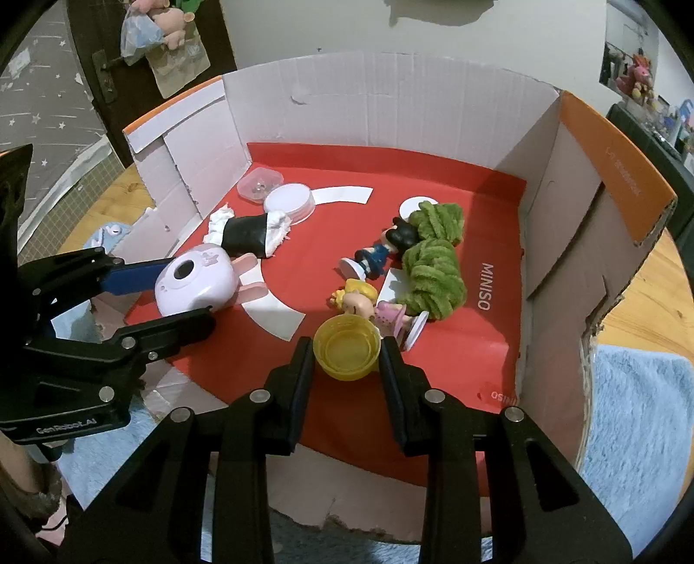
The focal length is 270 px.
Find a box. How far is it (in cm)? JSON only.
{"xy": [471, 122], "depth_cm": 14.8}
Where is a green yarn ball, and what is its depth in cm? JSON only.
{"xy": [437, 286], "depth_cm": 11.8}
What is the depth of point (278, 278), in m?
0.17
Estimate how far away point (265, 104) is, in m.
0.20
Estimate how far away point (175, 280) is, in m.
0.12
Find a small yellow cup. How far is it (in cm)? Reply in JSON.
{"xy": [348, 341], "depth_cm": 12.0}
